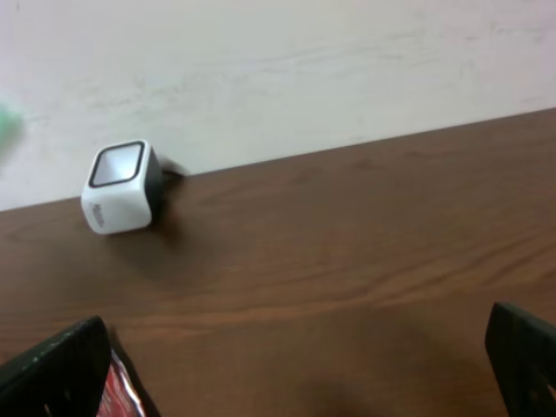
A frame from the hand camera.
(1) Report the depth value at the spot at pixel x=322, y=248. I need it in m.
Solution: 0.387
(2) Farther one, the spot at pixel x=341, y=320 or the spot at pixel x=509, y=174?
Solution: spot at pixel x=509, y=174
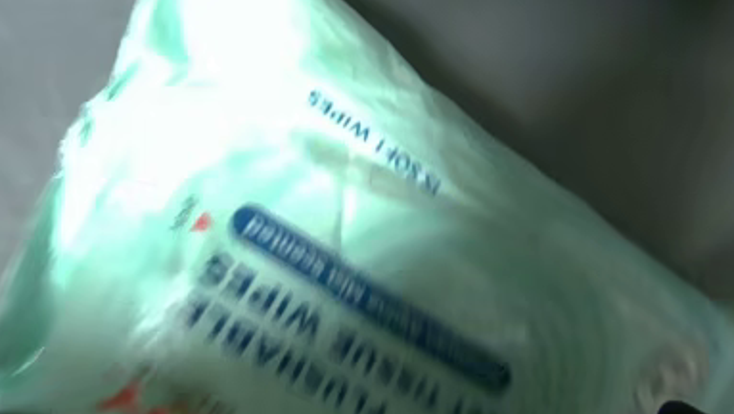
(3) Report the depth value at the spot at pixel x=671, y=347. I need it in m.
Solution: 0.112
